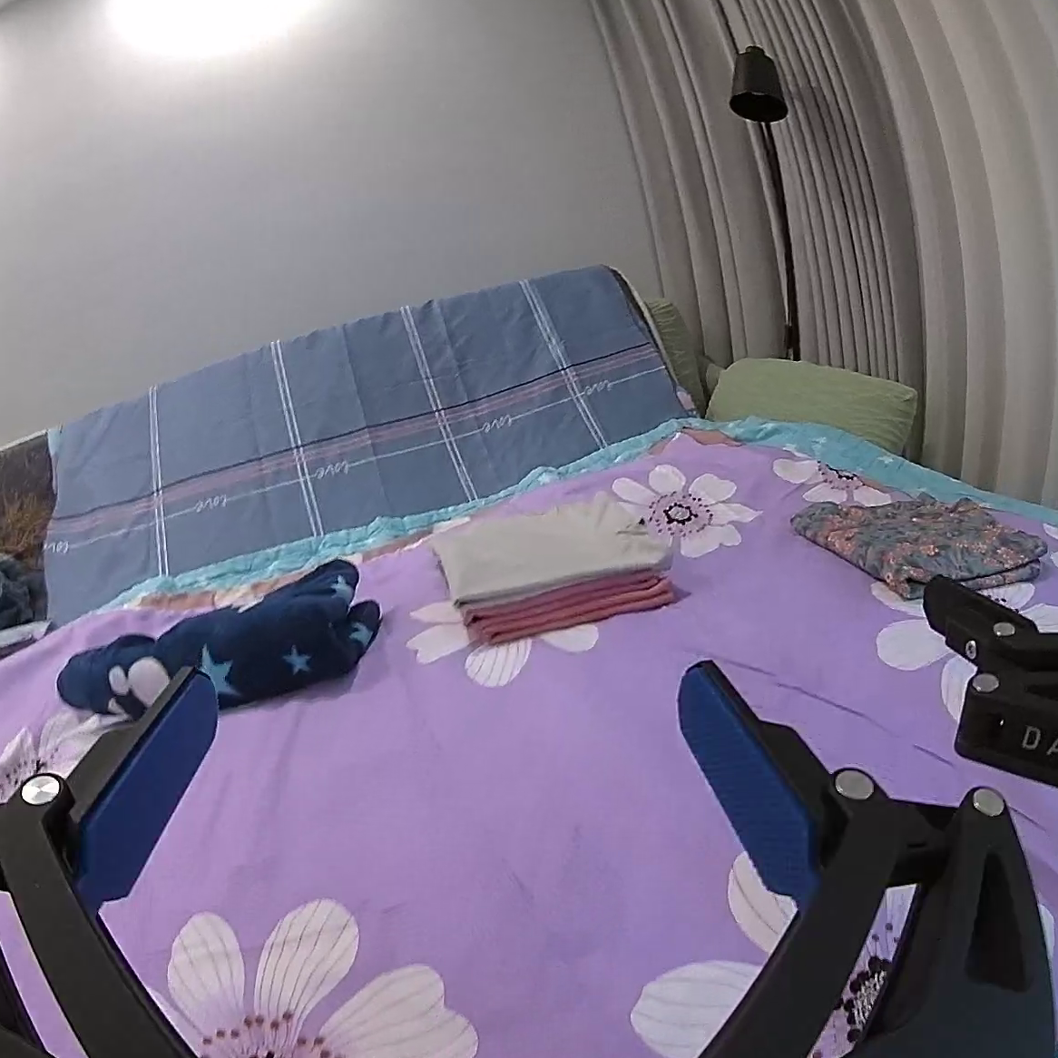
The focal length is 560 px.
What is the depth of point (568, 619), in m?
0.512
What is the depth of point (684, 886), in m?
0.241
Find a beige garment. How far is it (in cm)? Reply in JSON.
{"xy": [505, 557], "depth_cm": 59.0}
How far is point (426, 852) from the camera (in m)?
0.310
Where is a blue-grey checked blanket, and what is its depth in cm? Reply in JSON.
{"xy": [430, 406], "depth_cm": 118.7}
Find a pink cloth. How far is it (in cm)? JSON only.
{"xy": [602, 599], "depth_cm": 51.5}
